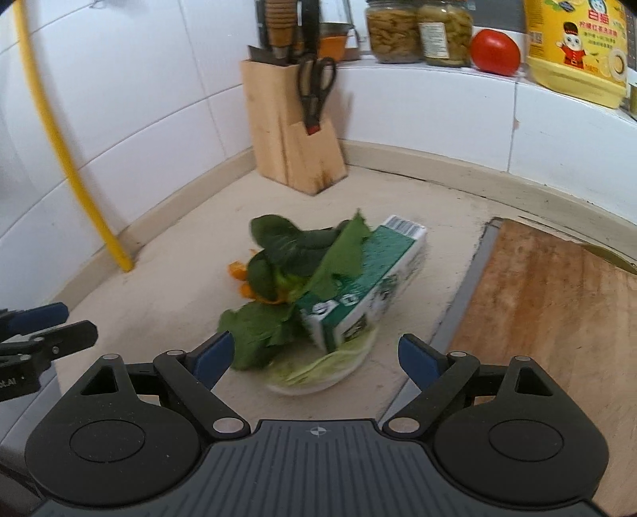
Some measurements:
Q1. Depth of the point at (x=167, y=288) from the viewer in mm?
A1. 341mm

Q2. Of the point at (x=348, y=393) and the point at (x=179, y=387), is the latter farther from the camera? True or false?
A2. false

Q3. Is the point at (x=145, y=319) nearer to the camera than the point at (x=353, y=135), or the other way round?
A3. the point at (x=145, y=319)

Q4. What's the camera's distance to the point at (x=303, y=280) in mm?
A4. 261mm

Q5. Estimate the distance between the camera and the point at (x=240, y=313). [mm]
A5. 284mm

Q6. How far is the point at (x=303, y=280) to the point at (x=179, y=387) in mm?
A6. 195mm

